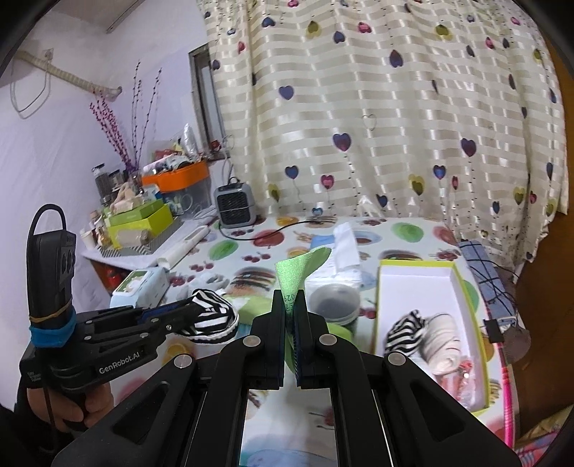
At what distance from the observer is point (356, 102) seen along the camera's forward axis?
0.549 meters

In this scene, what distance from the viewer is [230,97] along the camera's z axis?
0.597 meters

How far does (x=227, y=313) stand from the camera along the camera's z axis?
0.186 meters

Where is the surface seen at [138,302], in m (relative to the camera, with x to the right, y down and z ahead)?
(-0.272, 0.113, 0.331)

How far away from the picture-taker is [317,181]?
0.714 m

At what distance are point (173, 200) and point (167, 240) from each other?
20.8 cm

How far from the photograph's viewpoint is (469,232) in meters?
0.625

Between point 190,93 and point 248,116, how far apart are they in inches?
14.85

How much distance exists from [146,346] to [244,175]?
692 mm

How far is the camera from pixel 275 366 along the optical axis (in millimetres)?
68

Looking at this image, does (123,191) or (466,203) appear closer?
(466,203)

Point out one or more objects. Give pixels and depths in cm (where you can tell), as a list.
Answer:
- lime-edged white box [416, 287]: 33.4 cm
- cream roll [443, 341]: 18.2 cm
- striped sock [405, 332]: 21.1 cm
- green cloth [298, 273]
- dark jar [334, 302]: 27.4 cm

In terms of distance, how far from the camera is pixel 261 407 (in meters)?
0.209

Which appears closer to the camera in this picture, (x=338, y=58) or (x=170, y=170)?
(x=338, y=58)

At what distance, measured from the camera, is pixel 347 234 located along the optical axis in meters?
0.371

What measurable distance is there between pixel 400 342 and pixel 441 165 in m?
0.586

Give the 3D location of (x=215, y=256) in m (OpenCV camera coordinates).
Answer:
(-0.177, 0.039, 0.541)

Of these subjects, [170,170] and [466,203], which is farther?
[170,170]
